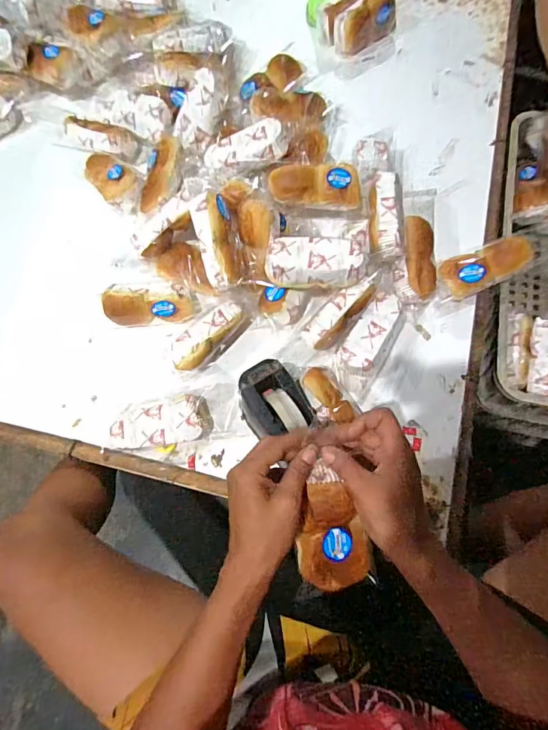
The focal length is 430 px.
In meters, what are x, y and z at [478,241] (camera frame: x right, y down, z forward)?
(0.355, -0.212, 0.765)

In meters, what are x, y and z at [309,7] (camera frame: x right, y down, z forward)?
(0.077, -0.778, 0.975)

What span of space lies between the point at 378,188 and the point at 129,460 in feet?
1.86

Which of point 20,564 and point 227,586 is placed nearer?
point 227,586

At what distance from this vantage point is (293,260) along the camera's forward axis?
2.074 ft

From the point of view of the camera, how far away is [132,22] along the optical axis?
33.75 inches

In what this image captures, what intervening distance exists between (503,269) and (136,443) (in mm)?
627

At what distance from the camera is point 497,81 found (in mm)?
907

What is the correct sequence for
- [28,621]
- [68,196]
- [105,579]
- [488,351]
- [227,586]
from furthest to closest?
[68,196], [488,351], [105,579], [28,621], [227,586]

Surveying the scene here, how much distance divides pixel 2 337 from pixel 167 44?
2.117 ft

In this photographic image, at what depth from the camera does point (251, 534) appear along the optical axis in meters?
0.37

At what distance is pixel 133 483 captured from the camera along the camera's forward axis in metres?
0.90

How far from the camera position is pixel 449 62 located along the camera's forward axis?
0.94 m

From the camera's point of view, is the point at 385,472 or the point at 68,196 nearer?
the point at 385,472

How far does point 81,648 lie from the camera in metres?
0.46

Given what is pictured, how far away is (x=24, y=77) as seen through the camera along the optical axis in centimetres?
87.0

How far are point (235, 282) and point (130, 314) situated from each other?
18.4cm

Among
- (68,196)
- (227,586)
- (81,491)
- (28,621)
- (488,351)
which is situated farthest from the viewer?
(68,196)

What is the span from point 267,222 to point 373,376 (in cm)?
28.2

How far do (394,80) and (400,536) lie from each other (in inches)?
36.80

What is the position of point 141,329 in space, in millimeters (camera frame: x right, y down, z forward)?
(-227, -60, 735)

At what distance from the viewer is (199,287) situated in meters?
0.73

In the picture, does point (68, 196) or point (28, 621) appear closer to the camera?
point (28, 621)
